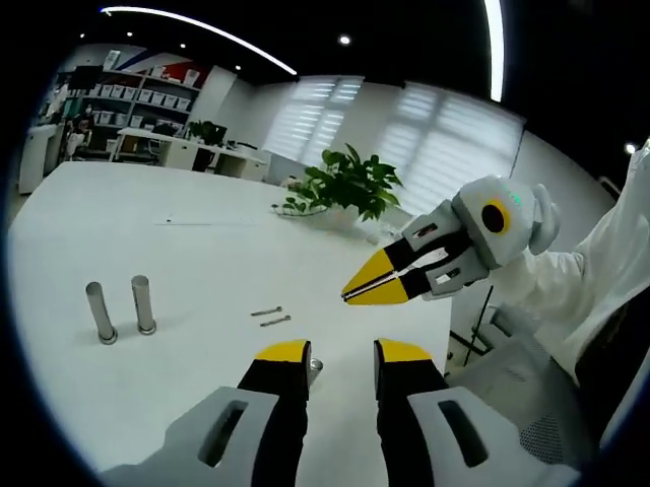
(1) Where along the depth axis is the potted plant near (350, 183), counting from the camera?
1) 1.86 m
2) 1.21 m
3) 0.79 m
Solution: 3
(2) Where along the depth axis is the surface at (225, 107), counting from the camera?
1) 3.85 m
2) 2.54 m
Solution: 1
(3) Where along the depth axis is the surface at (429, 272), counting from the camera?
1) 0.29 m
2) 0.10 m
3) 0.17 m
4) 0.51 m
Solution: 3
(4) Where along the depth axis is the surface at (416, 120), counting from the camera?
1) 1.04 m
2) 4.83 m
3) 2.25 m
4) 10.38 m
Solution: 3
(5) Where along the depth axis is the surface at (270, 110), counting from the camera?
1) 7.72 m
2) 3.71 m
3) 1.78 m
Solution: 2
(6) Where along the depth axis is the surface at (258, 200), counting from the camera?
1) 3.23 m
2) 0.82 m
3) 0.41 m
4) 1.63 m
Solution: 2
